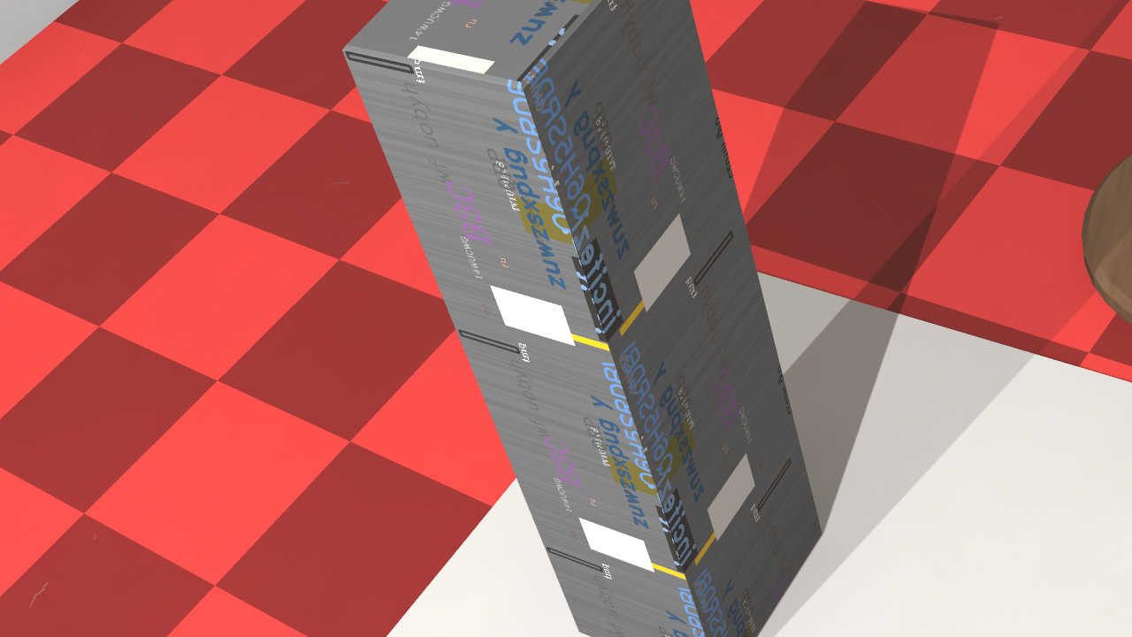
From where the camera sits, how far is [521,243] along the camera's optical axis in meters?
0.350

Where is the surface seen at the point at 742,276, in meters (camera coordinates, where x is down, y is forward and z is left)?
(-0.009, 0.395, -0.036)

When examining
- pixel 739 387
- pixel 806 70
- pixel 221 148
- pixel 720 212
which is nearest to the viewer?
pixel 720 212

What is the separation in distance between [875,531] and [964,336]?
6.5cm

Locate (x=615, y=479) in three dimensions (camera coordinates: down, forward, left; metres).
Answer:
(0.033, 0.393, -0.010)

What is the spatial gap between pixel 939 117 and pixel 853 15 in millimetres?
60

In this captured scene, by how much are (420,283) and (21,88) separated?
0.214 metres

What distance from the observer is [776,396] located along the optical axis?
0.420 meters

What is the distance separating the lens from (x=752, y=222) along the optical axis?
54.5 centimetres

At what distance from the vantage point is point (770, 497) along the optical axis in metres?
0.430

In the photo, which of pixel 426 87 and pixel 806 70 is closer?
pixel 426 87

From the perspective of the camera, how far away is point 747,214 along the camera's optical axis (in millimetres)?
548

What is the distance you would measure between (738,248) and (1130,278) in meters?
0.141

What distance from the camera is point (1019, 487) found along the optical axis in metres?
0.454

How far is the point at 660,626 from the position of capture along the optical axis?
1.408 feet

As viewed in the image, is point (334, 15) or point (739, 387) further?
point (334, 15)

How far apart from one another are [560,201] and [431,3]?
43 mm

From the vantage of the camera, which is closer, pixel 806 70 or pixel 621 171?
pixel 621 171

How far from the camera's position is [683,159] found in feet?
1.195

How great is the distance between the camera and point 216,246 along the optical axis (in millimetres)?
598

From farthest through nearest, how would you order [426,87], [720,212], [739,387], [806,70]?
[806,70] > [739,387] > [720,212] > [426,87]

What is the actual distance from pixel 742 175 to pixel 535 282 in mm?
214

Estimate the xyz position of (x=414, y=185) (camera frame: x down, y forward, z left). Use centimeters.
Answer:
(-2.5, 35.7, 2.8)
